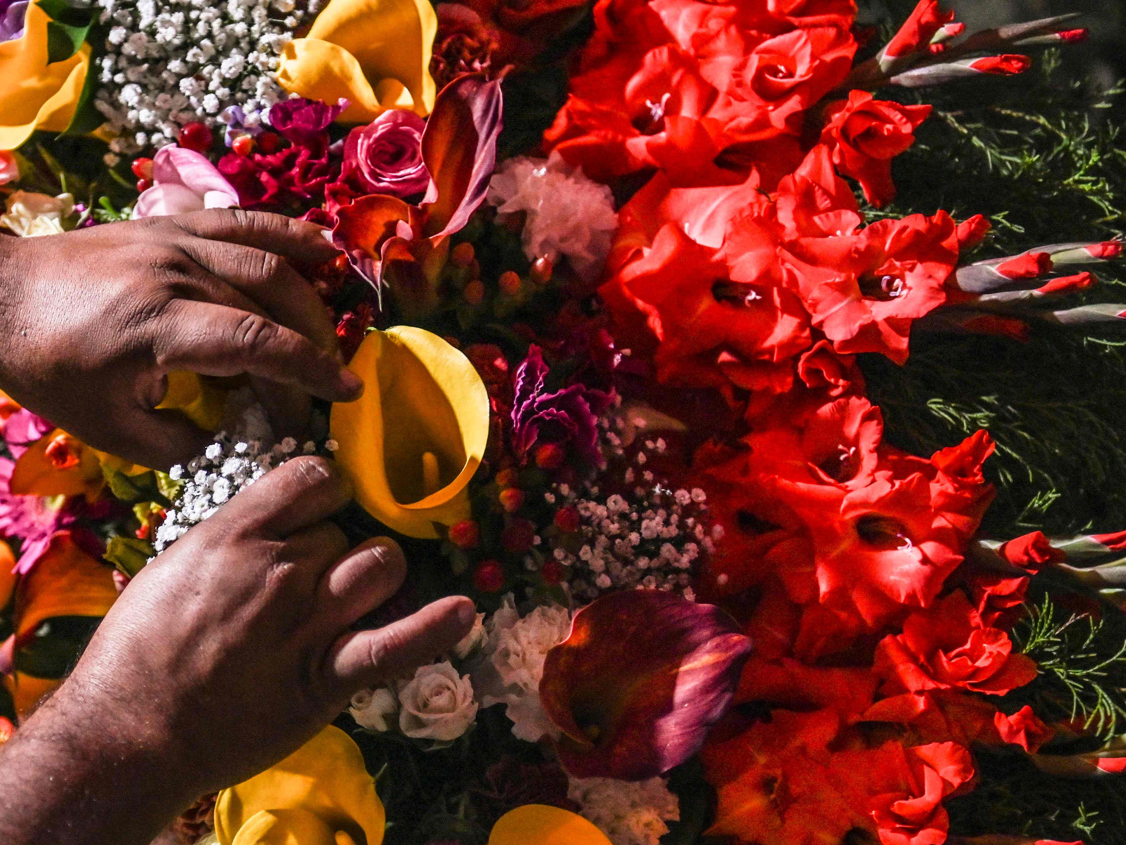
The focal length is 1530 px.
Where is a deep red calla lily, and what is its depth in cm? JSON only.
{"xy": [641, 682], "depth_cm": 59.3}
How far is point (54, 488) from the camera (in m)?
0.683
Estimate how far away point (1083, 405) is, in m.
0.647
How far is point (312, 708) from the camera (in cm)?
55.9
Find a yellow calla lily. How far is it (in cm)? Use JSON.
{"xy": [412, 431], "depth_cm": 61.5}
